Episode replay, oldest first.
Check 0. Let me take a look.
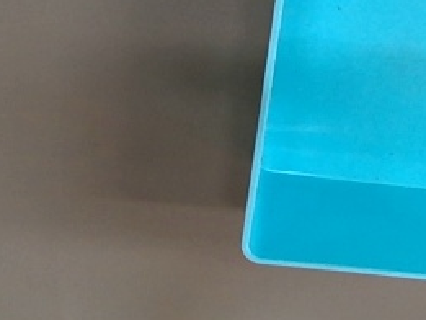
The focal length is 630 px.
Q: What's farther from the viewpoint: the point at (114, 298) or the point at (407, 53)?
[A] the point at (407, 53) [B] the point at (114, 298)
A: [B]
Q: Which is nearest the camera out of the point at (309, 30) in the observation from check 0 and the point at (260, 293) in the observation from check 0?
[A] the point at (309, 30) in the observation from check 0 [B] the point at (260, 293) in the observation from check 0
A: [A]
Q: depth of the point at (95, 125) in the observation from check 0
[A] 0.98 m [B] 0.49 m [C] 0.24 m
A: [B]
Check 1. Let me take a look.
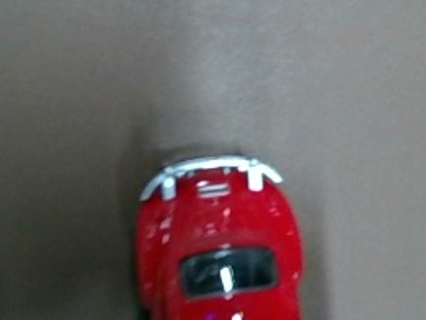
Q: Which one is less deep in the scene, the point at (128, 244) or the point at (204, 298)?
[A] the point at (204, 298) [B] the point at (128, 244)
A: [A]
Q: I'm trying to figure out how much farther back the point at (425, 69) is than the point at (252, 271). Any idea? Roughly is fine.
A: 0.04 m
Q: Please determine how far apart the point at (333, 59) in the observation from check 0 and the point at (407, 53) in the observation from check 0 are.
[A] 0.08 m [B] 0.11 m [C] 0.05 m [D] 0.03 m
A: [C]
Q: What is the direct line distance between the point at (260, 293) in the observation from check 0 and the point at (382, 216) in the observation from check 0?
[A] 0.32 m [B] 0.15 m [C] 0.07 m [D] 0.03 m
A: [B]
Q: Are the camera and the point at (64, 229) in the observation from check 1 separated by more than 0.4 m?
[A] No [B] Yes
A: [A]
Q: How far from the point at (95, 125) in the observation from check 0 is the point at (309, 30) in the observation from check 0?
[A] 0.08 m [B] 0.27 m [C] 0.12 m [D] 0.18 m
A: [D]
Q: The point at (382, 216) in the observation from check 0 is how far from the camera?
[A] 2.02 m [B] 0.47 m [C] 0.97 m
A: [B]
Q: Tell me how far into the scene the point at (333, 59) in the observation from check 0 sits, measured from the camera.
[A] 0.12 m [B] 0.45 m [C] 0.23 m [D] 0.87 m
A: [B]
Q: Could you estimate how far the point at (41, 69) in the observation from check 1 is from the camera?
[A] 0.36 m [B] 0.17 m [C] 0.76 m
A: [B]
